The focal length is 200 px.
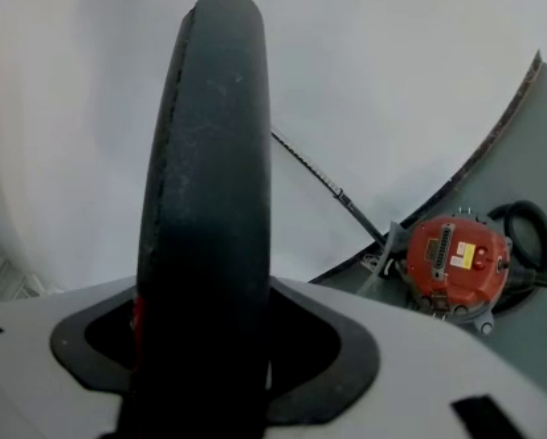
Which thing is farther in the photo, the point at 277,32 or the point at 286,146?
the point at 286,146

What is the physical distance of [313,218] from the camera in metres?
0.856

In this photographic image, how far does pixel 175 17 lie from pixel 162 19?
37 mm

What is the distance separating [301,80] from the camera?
1.552ft

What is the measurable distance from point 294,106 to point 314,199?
363 millimetres

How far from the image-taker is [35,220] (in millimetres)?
731

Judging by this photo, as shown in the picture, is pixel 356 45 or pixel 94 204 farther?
pixel 94 204

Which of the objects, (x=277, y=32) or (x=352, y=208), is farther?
(x=352, y=208)

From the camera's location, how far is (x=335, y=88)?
50.1cm

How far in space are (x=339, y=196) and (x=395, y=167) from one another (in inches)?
9.48

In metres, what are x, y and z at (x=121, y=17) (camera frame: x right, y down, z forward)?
(-0.362, -0.517, 0.250)

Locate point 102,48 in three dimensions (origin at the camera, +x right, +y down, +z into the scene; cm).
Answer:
(-44.9, -46.7, 28.8)

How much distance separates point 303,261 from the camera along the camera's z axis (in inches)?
42.69

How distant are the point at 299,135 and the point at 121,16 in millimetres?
628

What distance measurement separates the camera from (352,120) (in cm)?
57.7

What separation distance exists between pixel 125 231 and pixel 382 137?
1172mm

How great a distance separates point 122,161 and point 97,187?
0.226 metres

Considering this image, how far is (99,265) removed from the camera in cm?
107.6

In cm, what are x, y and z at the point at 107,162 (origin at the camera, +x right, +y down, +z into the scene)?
(-60.4, -19.4, 55.2)

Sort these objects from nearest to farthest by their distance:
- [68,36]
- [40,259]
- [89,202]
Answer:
1. [68,36]
2. [89,202]
3. [40,259]

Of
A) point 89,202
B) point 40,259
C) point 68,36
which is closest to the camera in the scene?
point 68,36

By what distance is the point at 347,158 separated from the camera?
0.673m

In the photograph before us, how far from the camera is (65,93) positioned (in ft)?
1.100
